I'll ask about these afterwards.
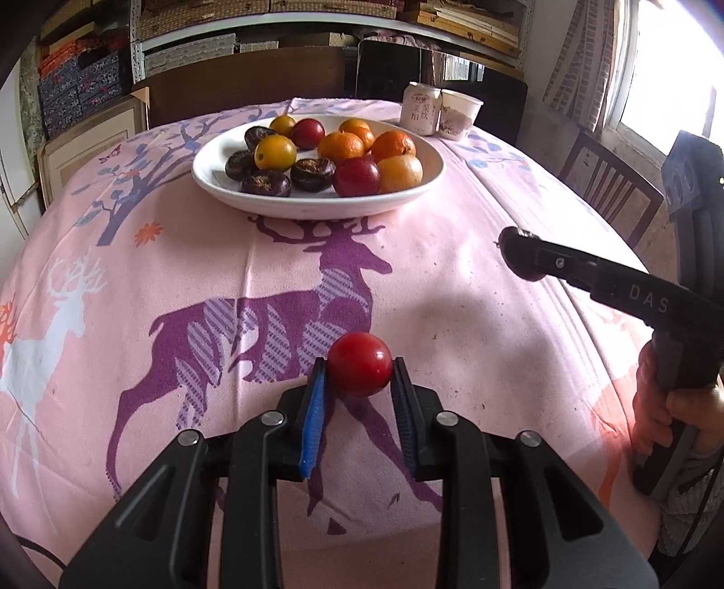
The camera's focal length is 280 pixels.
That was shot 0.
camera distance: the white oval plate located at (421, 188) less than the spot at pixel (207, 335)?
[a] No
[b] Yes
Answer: [a] No
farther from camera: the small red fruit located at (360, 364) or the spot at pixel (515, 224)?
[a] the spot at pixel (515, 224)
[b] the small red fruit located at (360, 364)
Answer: [a] the spot at pixel (515, 224)
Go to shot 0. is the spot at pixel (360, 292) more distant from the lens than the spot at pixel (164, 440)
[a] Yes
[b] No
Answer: [a] Yes
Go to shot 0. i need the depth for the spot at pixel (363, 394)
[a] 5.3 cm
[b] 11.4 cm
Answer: [b] 11.4 cm
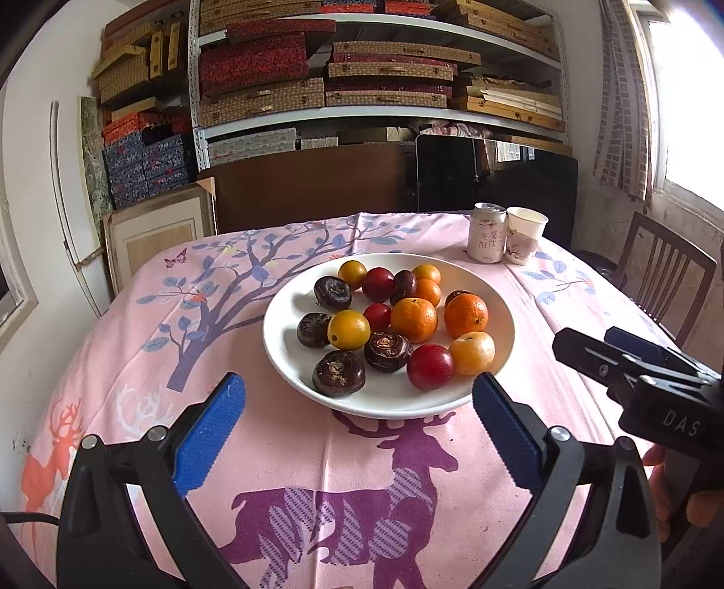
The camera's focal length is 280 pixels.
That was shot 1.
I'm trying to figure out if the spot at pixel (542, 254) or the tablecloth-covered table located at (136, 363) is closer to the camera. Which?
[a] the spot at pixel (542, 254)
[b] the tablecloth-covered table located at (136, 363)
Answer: [b] the tablecloth-covered table located at (136, 363)
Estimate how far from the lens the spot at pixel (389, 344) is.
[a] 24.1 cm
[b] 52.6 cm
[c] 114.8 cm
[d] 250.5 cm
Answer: [a] 24.1 cm
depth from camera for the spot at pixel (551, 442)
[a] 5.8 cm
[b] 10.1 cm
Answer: [a] 5.8 cm
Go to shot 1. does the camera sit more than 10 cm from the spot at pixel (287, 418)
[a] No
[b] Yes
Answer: [b] Yes
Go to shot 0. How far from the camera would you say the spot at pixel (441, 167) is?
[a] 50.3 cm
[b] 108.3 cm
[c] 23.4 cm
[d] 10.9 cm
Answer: [c] 23.4 cm
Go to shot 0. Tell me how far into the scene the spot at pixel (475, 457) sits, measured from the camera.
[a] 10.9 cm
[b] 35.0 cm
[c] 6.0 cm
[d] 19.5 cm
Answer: [c] 6.0 cm
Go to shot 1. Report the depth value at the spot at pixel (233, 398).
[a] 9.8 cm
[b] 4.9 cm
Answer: [a] 9.8 cm
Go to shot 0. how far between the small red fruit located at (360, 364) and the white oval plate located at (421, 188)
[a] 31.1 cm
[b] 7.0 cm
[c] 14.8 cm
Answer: [c] 14.8 cm
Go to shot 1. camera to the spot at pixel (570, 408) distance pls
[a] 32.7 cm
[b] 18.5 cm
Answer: [b] 18.5 cm
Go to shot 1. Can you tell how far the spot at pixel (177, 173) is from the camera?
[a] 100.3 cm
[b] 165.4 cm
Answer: [a] 100.3 cm
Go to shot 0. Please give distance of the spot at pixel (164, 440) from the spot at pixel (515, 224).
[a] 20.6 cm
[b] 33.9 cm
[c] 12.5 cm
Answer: [b] 33.9 cm
